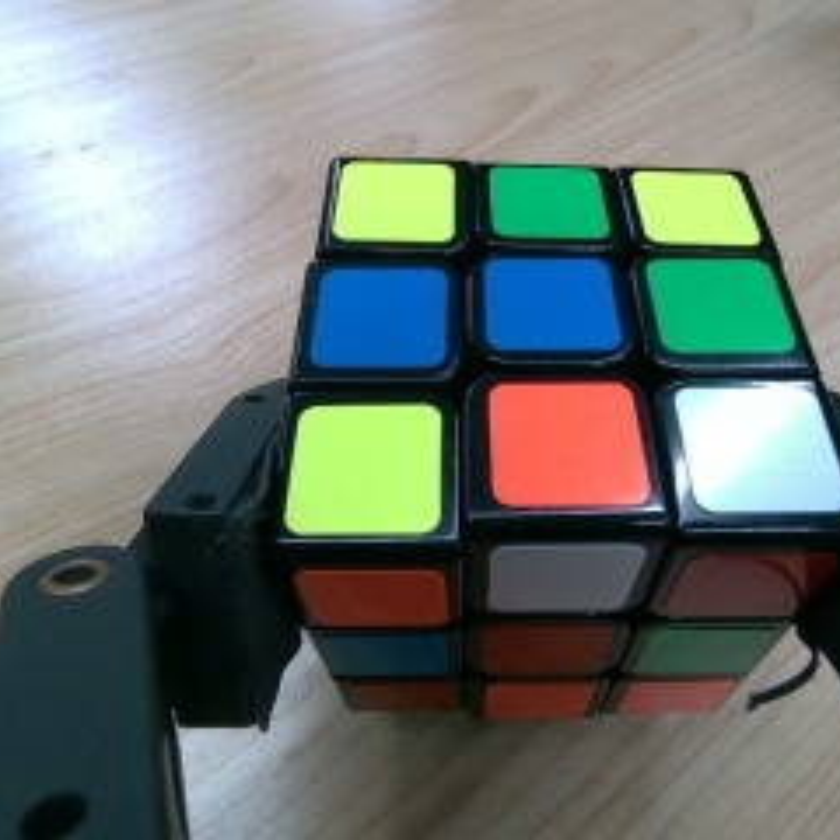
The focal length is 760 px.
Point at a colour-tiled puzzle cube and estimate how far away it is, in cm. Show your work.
Location: (568, 523)
Edges: (287, 434), (836, 453)
Size in the image = sqrt((836 - 287)**2 + (453 - 434)**2) = 549 px
Physical size ~ 5.3 cm
Distance = focal length * physical size / size in the image = 760 * 5.3 / 549 = 7.3 cm
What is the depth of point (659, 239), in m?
0.087
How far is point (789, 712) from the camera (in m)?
0.129
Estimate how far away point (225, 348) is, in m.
0.169
